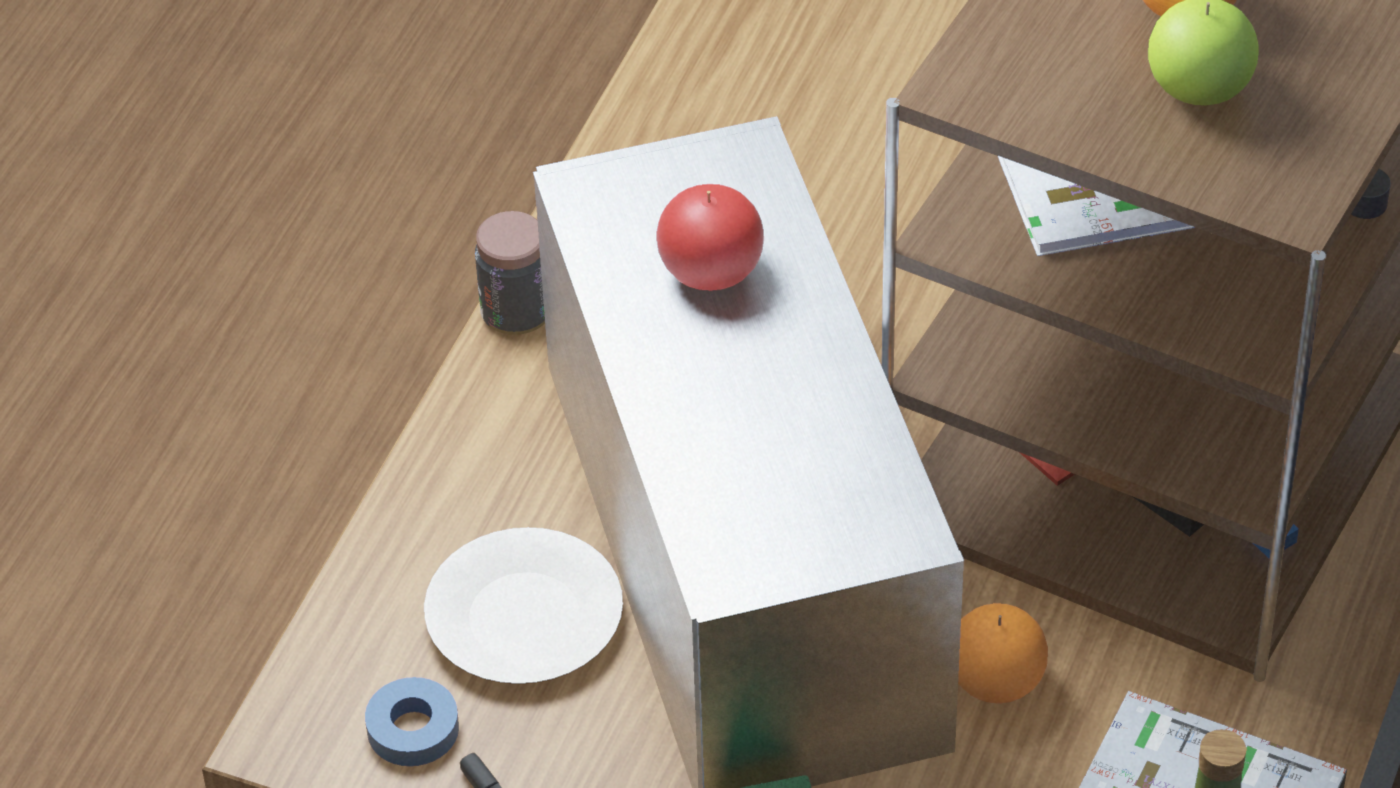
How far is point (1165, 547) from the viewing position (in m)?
2.994

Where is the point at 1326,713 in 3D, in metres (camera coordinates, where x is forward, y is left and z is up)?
(2.903, -0.472, -0.241)

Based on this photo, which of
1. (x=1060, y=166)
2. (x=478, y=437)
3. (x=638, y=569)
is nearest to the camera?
(x=1060, y=166)

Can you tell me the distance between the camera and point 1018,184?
282.5 centimetres

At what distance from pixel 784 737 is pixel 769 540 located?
0.167 metres

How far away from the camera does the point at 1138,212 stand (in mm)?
2803

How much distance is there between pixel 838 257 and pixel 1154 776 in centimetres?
62.7

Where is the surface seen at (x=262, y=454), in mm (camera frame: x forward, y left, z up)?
(3909, 444, -61)

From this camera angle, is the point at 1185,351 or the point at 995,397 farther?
the point at 995,397

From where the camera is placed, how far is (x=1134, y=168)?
264.1 cm

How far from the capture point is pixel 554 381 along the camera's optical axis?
3.138m

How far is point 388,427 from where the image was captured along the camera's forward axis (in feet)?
12.891

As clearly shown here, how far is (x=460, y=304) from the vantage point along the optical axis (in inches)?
159.13

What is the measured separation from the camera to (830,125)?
3337 millimetres

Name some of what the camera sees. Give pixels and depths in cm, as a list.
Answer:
- plate [523, 605]: 298.4 cm

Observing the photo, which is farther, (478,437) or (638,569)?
(478,437)

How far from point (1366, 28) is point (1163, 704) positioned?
51.6cm

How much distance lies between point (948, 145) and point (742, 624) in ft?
2.443
